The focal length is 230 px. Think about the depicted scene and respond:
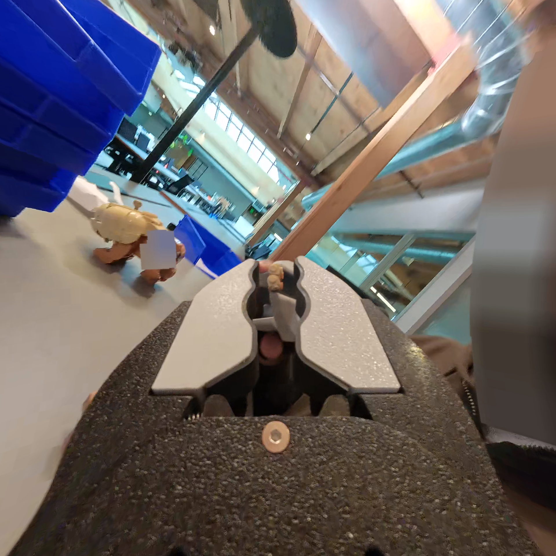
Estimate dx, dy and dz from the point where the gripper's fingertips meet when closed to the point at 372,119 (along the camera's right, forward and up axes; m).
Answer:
(1.274, 3.007, 2.132)

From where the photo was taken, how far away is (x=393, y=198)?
4.181 m

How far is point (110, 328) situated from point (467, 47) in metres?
2.201

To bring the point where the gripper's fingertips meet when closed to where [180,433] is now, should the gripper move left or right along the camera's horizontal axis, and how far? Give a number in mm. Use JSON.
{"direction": "left", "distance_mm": 20}

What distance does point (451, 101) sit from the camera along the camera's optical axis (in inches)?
89.47

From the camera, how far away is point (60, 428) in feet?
0.426

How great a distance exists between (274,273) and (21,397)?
158mm

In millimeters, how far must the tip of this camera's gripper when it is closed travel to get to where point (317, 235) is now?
1646

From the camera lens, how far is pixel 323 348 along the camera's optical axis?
0.074 m

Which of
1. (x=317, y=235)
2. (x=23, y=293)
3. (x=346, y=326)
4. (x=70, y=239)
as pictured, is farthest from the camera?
(x=317, y=235)

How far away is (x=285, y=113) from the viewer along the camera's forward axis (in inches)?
181.71

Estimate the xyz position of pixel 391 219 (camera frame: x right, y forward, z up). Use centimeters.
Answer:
(181.8, 375.1, 94.3)

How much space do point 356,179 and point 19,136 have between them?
5.891 feet

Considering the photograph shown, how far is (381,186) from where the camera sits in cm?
472.0

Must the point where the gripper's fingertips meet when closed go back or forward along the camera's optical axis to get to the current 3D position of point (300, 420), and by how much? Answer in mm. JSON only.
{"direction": "back", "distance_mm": 91}

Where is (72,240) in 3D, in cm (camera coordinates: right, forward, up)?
(-24.7, 28.0, 4.5)

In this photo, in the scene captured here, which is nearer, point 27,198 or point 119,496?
point 119,496

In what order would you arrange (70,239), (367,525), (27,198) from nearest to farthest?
(367,525), (27,198), (70,239)

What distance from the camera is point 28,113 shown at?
0.171 m

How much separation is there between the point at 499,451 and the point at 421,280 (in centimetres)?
554.7

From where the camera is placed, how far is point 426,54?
1.772 metres

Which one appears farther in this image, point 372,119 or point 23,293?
point 372,119

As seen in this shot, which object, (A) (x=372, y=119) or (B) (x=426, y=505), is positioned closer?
(B) (x=426, y=505)

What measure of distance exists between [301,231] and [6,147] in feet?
5.219

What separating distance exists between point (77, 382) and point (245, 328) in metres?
0.152

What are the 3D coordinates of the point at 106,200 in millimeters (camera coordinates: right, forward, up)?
(-330, 449, 150)

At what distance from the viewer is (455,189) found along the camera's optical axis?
289.7cm
